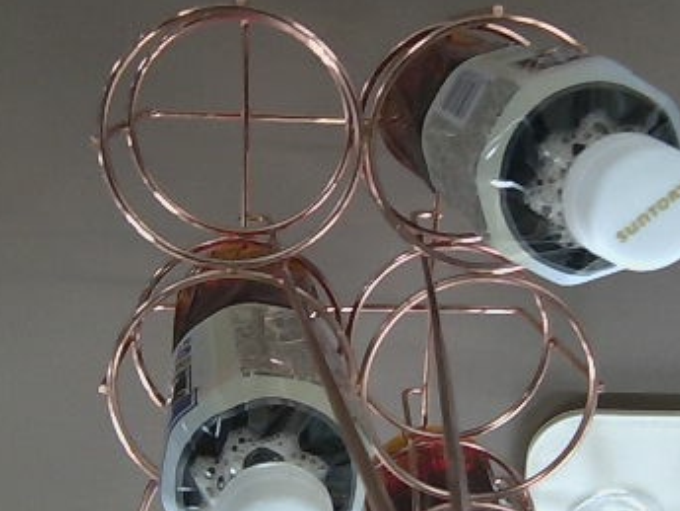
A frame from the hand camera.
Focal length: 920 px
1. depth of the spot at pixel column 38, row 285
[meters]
About 0.531 m from the camera.
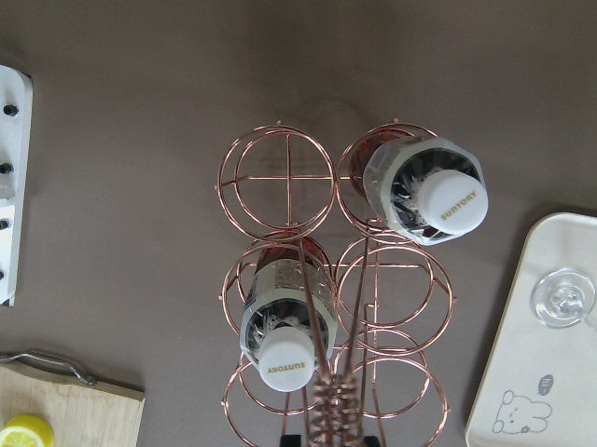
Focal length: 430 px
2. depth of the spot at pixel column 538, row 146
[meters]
About 0.430 m from the camera.
